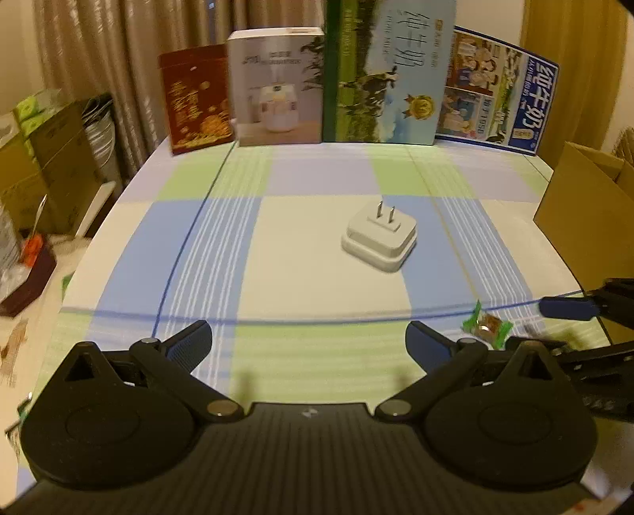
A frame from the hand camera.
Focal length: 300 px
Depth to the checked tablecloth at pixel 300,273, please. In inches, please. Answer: I'd estimate 10.5 in.
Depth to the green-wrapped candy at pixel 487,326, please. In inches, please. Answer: I'd estimate 8.3 in.
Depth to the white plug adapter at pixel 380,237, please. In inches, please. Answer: I'd estimate 10.3 in.
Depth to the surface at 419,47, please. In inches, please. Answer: I'd estimate 13.4 in.
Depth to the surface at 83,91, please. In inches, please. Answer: I'd estimate 40.3 in.
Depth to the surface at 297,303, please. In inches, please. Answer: I'd estimate 9.6 in.
